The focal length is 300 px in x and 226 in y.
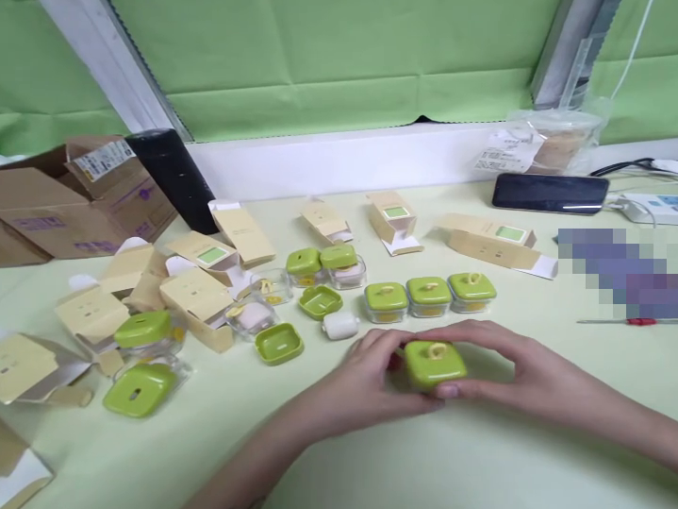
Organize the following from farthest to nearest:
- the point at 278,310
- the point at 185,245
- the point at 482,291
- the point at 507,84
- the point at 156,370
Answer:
the point at 507,84 > the point at 185,245 > the point at 278,310 > the point at 482,291 > the point at 156,370

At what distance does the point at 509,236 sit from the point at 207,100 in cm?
59.6

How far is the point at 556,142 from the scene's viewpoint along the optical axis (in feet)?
1.372

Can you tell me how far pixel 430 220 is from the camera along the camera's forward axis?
1.600 ft

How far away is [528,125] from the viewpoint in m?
0.400

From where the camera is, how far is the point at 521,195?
0.479 m

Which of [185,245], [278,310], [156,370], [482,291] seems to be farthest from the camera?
[185,245]

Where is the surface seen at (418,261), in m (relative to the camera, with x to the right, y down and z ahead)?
(0.114, 0.013, 0.431)

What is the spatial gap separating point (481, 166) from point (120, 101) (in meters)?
0.633

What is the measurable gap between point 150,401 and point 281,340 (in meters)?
0.123

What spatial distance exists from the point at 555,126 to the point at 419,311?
0.402m

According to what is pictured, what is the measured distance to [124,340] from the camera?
12.76 inches

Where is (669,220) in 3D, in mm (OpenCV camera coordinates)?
(483, -65, 419)

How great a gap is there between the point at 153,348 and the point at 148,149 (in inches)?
12.81

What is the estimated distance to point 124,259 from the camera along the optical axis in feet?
1.401

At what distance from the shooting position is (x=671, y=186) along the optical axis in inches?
21.14

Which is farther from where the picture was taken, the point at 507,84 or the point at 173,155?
the point at 507,84

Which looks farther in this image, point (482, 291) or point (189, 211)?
point (189, 211)

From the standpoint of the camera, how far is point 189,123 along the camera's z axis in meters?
0.566

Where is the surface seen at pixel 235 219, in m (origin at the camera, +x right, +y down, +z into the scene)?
(-0.155, -0.069, 0.452)

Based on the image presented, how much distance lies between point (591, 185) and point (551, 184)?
5.9cm

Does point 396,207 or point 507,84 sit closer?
point 396,207

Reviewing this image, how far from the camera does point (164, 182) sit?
1.416ft
